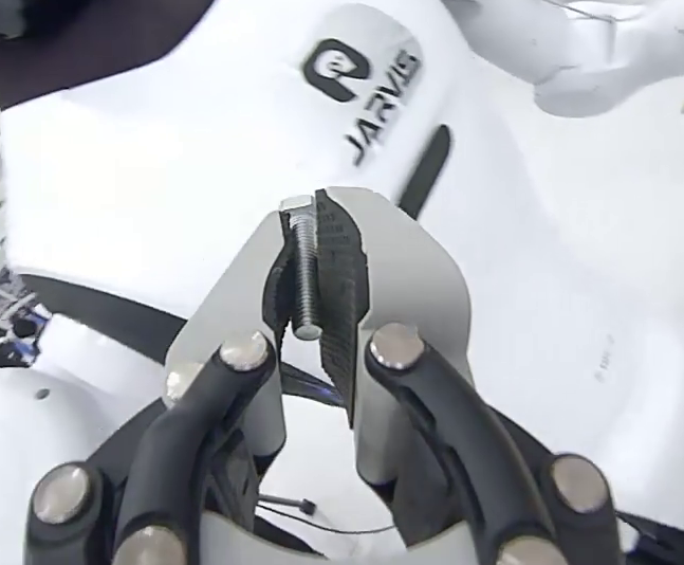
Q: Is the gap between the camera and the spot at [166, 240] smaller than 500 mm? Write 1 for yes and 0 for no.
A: 1
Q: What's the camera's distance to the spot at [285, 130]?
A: 23 cm
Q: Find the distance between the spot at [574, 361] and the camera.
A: 37 cm
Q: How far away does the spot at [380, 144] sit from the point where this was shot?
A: 24 cm
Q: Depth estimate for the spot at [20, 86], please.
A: 28 cm
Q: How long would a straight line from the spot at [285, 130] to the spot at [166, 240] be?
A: 8 cm
